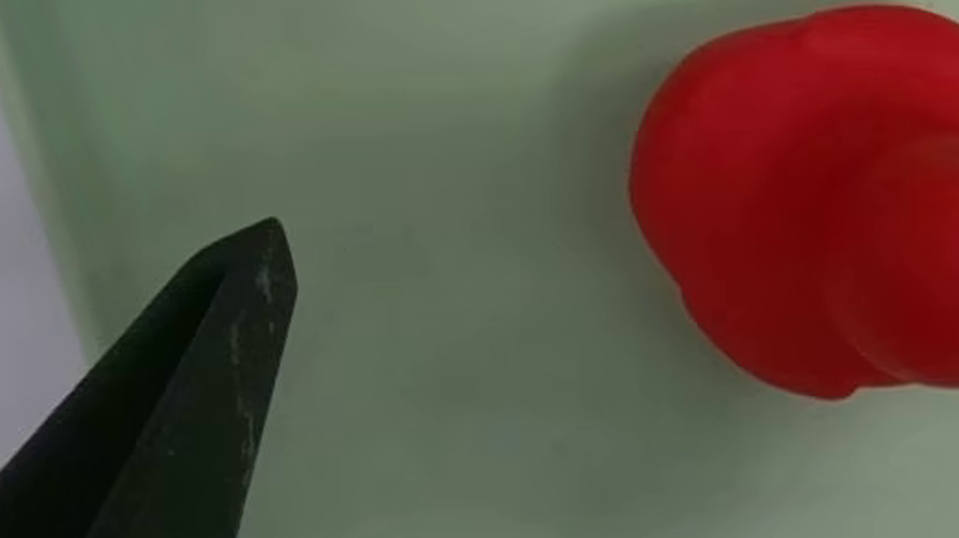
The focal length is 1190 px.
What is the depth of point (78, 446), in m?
0.088
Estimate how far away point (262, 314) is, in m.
0.115
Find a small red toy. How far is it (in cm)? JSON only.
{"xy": [867, 203], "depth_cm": 11.9}
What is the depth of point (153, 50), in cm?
15.2
